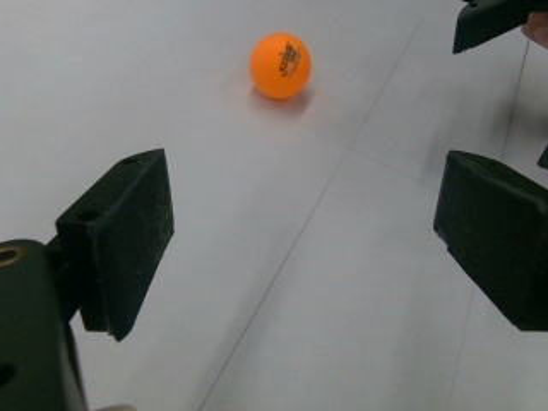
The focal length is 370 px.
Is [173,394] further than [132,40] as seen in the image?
No

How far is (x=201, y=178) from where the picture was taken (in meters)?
0.210

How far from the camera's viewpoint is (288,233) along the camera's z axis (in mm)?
197

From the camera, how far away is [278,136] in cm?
23.6

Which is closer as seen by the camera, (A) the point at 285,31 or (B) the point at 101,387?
(B) the point at 101,387

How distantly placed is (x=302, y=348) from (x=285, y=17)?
0.880 feet

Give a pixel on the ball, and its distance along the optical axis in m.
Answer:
(283, 65), 0.224 m

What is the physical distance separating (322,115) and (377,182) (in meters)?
0.062

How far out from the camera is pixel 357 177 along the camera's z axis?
22.4cm

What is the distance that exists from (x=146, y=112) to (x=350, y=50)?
0.555 feet

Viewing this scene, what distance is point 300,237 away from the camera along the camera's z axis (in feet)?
0.643

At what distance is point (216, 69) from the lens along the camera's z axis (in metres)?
0.265

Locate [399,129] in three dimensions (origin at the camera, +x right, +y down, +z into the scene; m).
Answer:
(0.086, -0.052, 0.252)

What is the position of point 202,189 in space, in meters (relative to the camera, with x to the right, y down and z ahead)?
(-0.039, -0.009, 0.206)

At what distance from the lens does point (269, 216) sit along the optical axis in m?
0.201

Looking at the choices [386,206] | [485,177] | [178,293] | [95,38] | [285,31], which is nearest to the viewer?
[485,177]

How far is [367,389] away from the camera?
158 millimetres

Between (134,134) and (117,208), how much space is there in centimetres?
16.0
